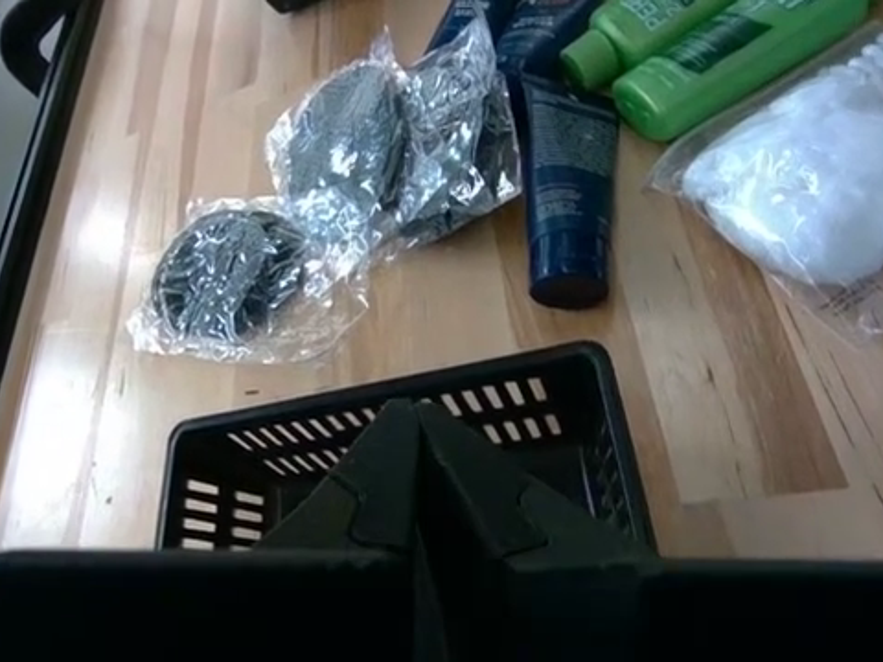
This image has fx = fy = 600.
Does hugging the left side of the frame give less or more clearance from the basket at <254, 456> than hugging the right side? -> Less
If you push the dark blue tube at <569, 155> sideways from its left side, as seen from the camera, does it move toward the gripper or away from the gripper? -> Away from the gripper
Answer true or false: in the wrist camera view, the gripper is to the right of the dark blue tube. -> False
